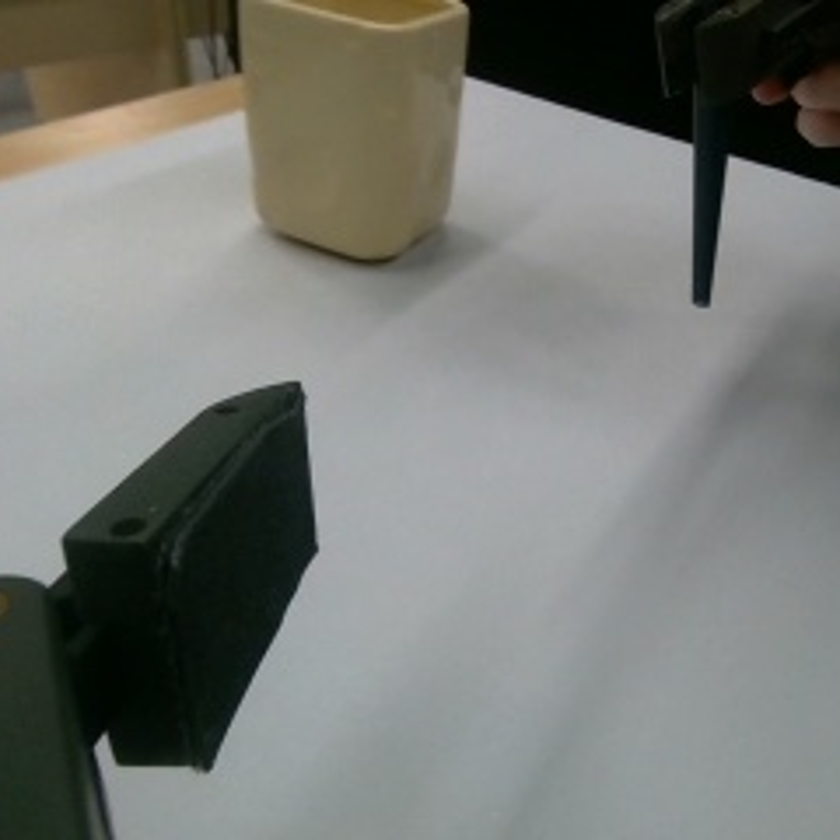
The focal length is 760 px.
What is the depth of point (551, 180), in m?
0.487
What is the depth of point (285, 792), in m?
0.182
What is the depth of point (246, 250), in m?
0.371
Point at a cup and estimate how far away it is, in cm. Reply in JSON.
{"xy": [355, 61], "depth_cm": 31.2}
